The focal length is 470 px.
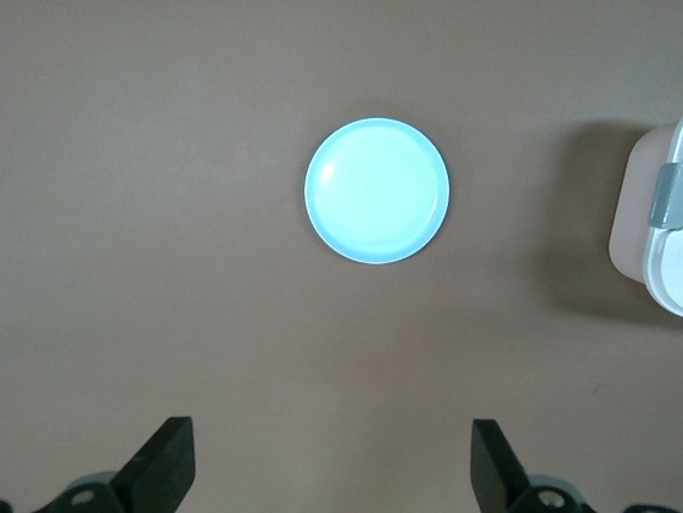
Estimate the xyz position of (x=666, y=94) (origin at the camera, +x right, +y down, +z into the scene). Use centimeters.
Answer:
(41.6, -20.8, 58.6)

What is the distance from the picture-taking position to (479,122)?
1.990 ft

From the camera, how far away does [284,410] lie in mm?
674

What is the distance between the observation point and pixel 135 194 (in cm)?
64.8

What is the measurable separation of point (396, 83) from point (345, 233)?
0.668 ft

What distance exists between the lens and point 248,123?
62.6 cm

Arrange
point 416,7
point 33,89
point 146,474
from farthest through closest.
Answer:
1. point 33,89
2. point 416,7
3. point 146,474

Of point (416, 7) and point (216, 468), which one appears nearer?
point (416, 7)

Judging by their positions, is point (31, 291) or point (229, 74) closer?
point (229, 74)

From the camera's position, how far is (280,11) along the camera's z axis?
606mm

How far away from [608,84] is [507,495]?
62.9cm

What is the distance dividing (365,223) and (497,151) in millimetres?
196

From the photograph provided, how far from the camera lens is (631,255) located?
54.0 centimetres

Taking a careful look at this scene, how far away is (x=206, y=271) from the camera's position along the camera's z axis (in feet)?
2.150

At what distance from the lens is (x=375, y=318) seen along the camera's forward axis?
649 mm

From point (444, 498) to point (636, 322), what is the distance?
370 millimetres

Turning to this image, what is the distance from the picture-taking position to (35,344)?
68.5 centimetres

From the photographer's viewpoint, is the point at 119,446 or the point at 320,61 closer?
the point at 320,61

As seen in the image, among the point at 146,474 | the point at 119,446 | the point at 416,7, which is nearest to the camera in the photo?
the point at 146,474

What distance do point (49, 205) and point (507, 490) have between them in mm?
711

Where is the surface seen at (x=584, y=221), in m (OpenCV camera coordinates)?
(0.324, -0.047, 0.613)

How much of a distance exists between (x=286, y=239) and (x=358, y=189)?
11.8 centimetres

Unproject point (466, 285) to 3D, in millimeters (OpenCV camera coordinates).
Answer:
(171, 40, 635)
